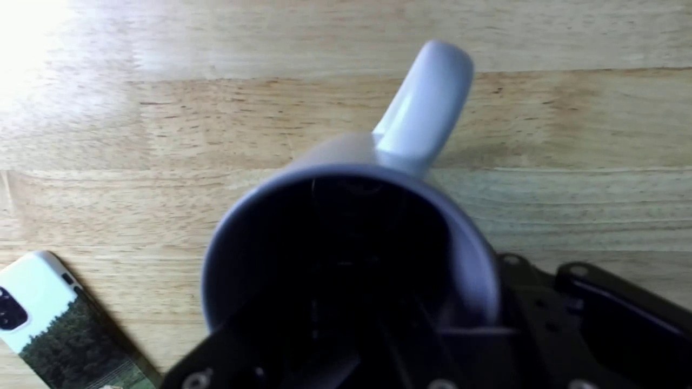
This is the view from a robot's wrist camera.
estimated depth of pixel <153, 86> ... 226 mm.
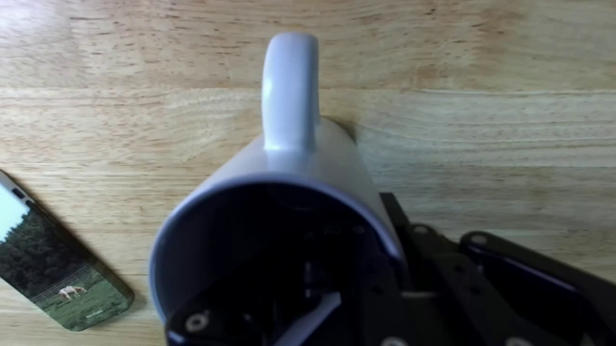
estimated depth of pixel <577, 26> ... 193 mm.
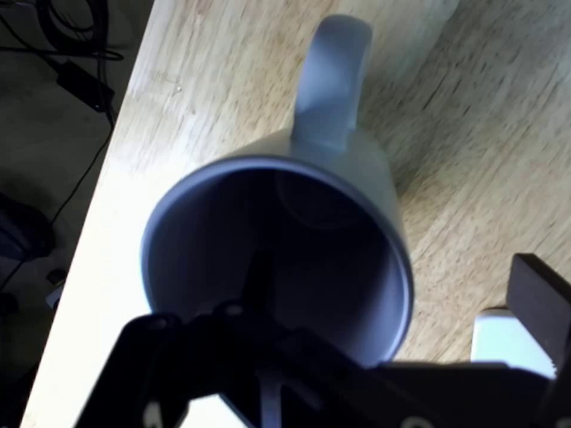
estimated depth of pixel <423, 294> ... 260 mm.
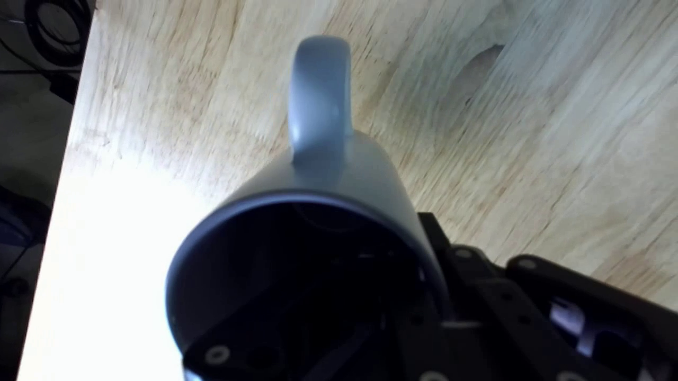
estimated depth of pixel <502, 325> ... 87 mm.
